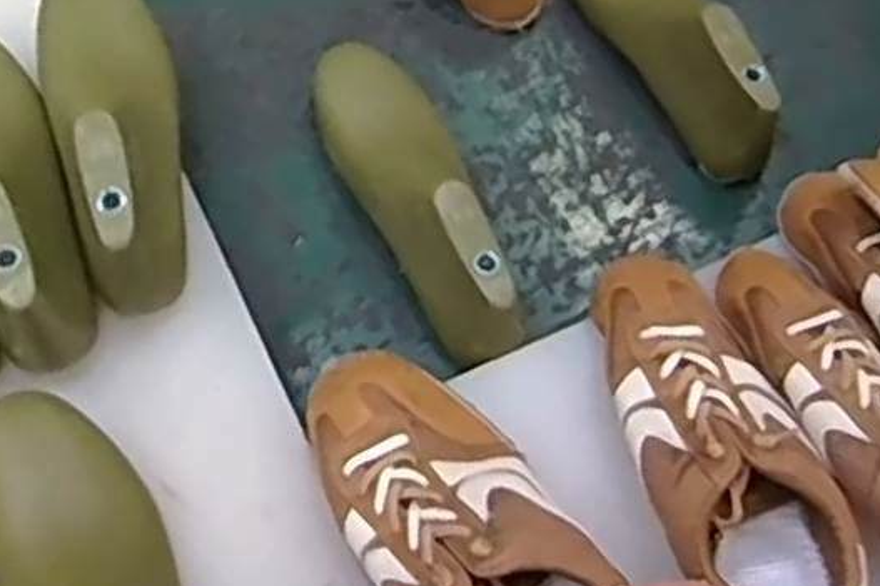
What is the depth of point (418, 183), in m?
0.677
